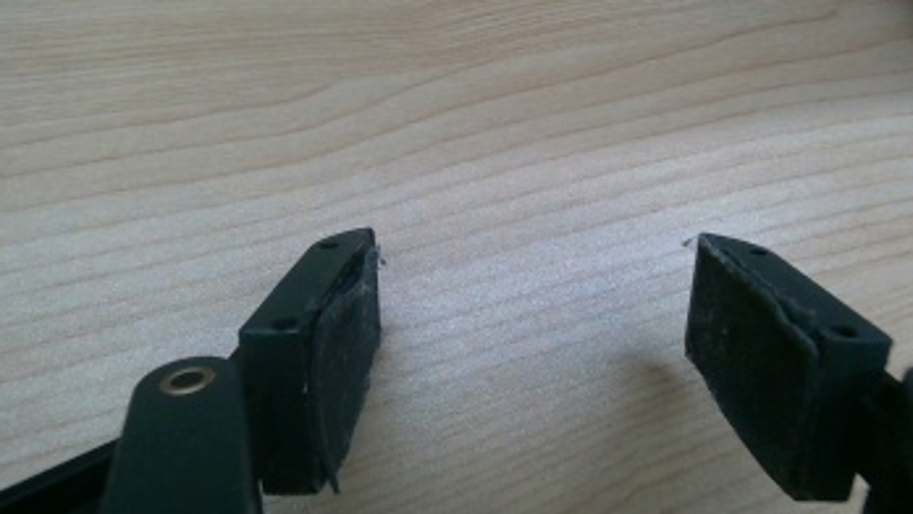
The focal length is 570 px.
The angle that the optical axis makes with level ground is 60°.
